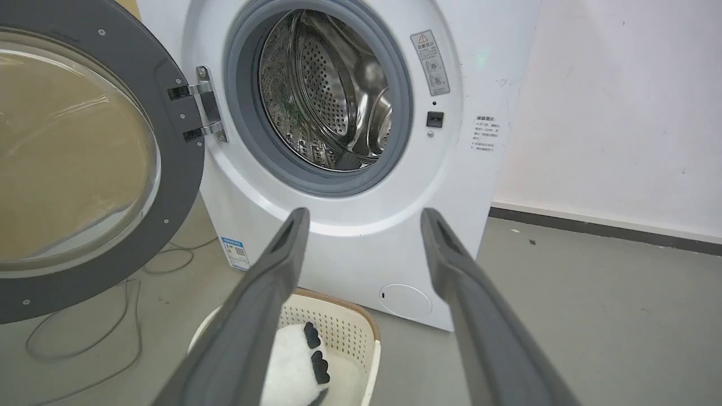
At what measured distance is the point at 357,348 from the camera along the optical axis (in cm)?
54.1

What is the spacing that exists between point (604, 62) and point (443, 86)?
59.8cm

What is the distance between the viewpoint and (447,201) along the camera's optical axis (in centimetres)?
42.9

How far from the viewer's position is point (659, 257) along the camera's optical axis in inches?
30.55

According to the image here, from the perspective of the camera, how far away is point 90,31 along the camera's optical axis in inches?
13.17

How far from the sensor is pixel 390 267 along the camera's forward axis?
0.550 meters

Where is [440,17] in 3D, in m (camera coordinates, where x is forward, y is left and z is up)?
(0.319, -0.095, 0.217)

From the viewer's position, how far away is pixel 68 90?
323 mm

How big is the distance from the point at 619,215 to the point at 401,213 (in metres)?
0.782

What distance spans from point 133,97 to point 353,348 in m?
0.574

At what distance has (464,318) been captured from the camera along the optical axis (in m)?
0.071

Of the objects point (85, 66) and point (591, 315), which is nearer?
point (85, 66)

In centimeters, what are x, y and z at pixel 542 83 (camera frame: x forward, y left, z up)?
(71.5, -48.2, 31.4)

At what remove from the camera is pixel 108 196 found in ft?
1.249

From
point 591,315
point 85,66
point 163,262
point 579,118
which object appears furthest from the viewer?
point 163,262

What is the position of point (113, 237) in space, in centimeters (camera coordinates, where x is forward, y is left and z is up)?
(36.5, 33.6, -4.8)

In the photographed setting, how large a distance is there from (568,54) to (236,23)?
2.484 ft

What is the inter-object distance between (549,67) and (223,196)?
0.863 metres

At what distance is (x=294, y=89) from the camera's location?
0.837 m

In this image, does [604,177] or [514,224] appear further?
[514,224]

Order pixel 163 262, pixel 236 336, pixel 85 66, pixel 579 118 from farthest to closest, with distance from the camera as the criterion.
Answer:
pixel 163 262
pixel 579 118
pixel 85 66
pixel 236 336

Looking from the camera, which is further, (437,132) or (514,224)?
(514,224)

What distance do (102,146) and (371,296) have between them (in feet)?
1.765
